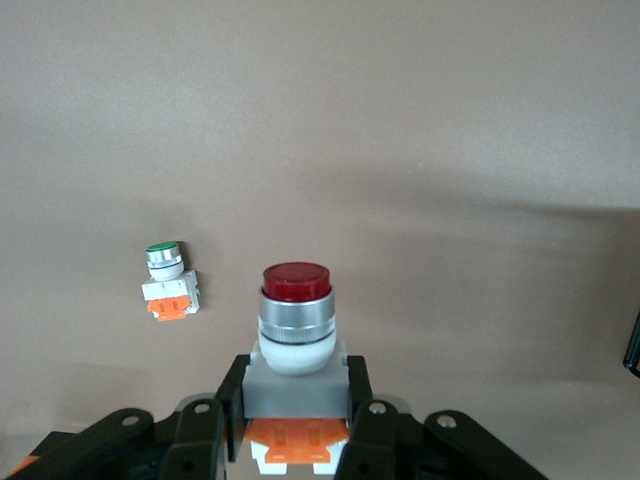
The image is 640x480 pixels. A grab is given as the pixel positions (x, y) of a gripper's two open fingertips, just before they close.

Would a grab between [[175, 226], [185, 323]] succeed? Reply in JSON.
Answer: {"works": true}

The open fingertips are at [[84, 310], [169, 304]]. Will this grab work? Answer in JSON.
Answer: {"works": false, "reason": "finger_hits_object"}

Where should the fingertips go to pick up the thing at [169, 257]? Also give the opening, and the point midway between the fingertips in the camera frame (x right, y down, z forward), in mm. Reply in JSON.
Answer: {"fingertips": [[140, 281], [205, 272]], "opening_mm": 58, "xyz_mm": [-132, 29, 340]}

